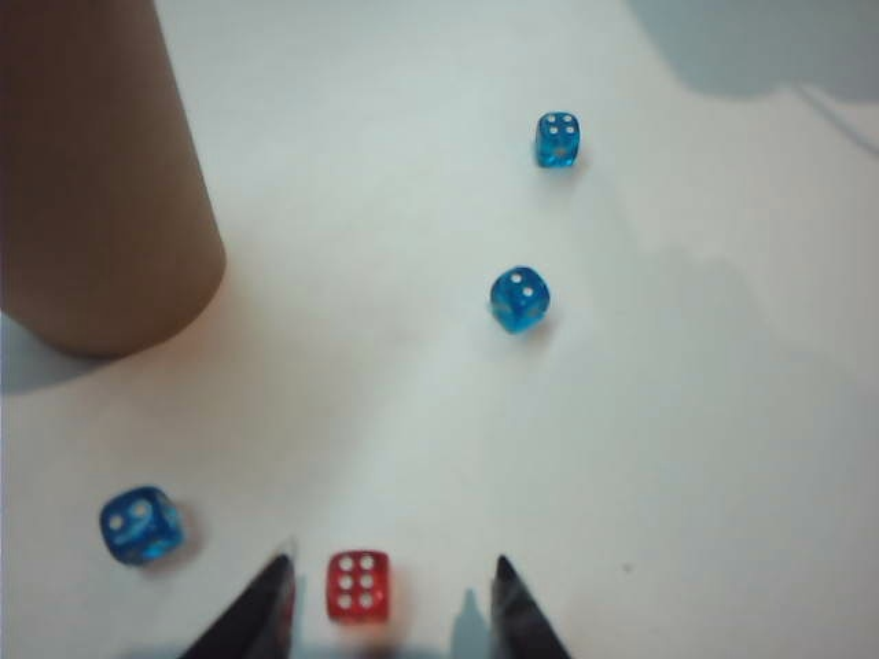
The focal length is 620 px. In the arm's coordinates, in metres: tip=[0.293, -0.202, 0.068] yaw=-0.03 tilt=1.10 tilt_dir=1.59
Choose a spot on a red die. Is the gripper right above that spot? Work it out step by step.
Red die: at (359, 575)
Going straight down, the gripper lands at: (418, 623)
Offset right in the image: about -0.010 m
Offset up in the image: about 0.007 m
Image right, in the arm's axes = (cos(yaw), sin(yaw)) = (cos(-0.03), sin(-0.03)) = (1.000, -0.030)
Image up, in the arm's axes = (-sin(yaw), cos(yaw)) = (0.030, 1.000)
Move = offset right * image right + offset up * image up = -0.010 * (1.000, -0.030) + 0.007 * (0.030, 1.000) = (-0.010, 0.007) m
Goal = tip + move = (0.293, -0.202) + (-0.010, 0.007) = (0.283, -0.195) m
Length of the move = sqrt((-0.010)^2 + 0.007^2) = 0.012 m
Lined up (within 0.02 m)? 0.012 < 0.02, so yes
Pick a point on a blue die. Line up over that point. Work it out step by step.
Blue die: at (142, 529)
Going straight down, the gripper lands at: (418, 623)
Offset right in the image: about -0.053 m
Offset up in the image: about 0.014 m
Image right, in the arm's axes = (cos(yaw), sin(yaw)) = (cos(-0.03), sin(-0.03)) = (1.000, -0.030)
Image up, in the arm's axes = (-sin(yaw), cos(yaw)) = (0.030, 1.000)
Move = offset right * image right + offset up * image up = -0.053 * (1.000, -0.030) + 0.014 * (0.030, 1.000) = (-0.053, 0.016) m
Goal = tip + move = (0.293, -0.202) + (-0.053, 0.016) = (0.240, -0.186) m
Length of the move = sqrt((-0.053)^2 + 0.016^2) = 0.055 m
Lined up before moving (within 0.02 m)? 0.055 >= 0.02, so no
